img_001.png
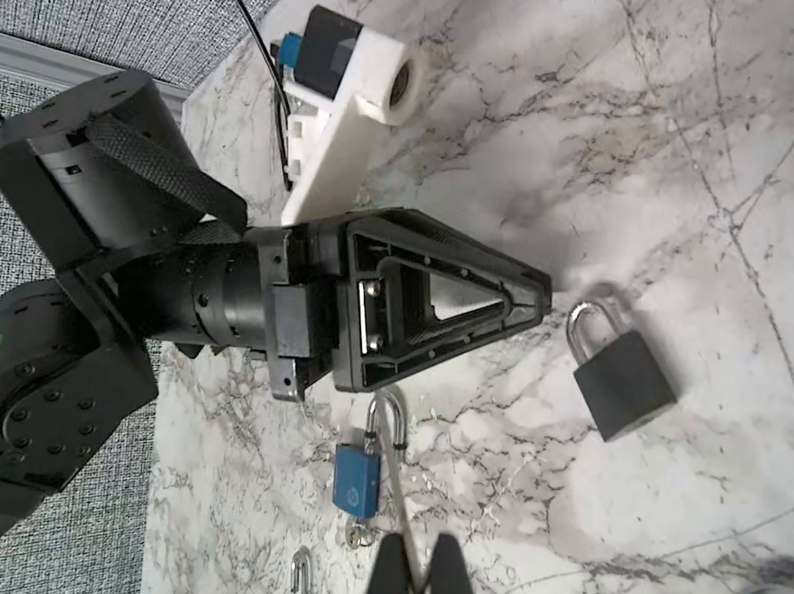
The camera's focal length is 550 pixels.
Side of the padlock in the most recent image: right.
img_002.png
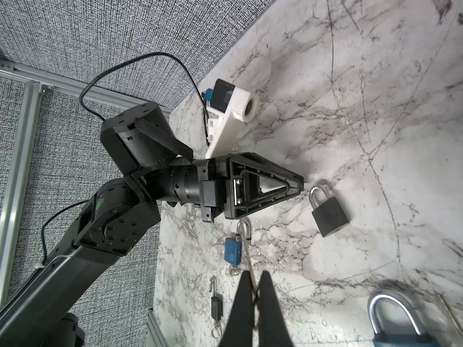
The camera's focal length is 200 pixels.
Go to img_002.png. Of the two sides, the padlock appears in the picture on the right.
